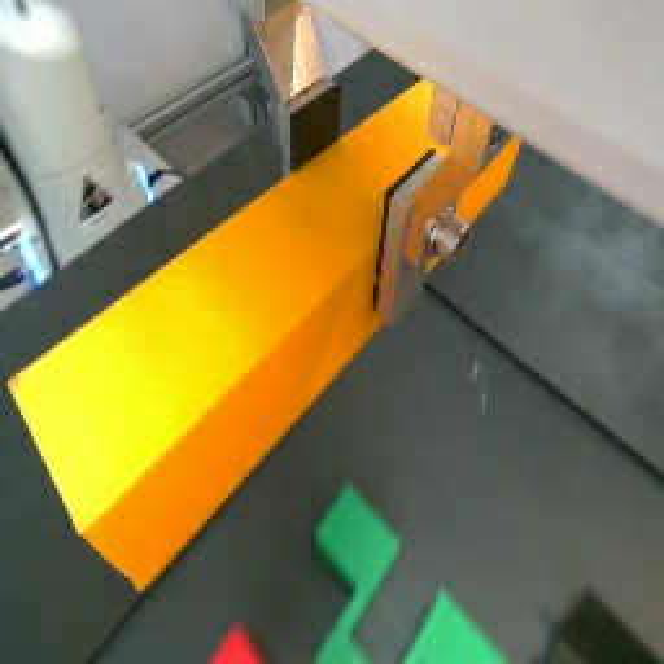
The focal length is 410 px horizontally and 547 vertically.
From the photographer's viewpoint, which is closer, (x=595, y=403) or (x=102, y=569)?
(x=102, y=569)

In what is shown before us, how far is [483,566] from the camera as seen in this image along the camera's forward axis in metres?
0.367

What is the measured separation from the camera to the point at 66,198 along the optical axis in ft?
1.334

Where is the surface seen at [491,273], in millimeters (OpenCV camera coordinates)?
(199, -55, 482)

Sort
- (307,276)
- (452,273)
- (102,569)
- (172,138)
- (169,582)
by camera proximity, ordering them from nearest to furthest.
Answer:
(307,276) < (102,569) < (169,582) < (452,273) < (172,138)

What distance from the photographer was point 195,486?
0.112 metres

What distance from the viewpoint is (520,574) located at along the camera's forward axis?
0.364m

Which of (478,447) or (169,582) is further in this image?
(478,447)

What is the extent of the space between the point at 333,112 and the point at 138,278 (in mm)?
250

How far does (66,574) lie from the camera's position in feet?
1.017

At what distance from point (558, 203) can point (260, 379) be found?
1.463ft

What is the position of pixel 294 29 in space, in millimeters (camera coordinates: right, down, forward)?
(-10, -76, 133)

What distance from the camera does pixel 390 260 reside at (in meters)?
0.128

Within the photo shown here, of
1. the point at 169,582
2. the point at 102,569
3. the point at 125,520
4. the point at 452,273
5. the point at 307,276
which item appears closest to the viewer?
the point at 125,520

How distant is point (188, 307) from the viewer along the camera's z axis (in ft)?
0.378

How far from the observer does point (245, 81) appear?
859 mm

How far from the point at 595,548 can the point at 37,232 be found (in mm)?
591

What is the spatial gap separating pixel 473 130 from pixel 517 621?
0.354m

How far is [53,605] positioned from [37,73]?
327 mm

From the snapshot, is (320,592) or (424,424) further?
(424,424)

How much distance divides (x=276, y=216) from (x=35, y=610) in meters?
0.318

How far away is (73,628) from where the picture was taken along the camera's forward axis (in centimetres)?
31.6

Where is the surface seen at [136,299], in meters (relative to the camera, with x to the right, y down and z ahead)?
(-0.054, -0.008, 0.116)
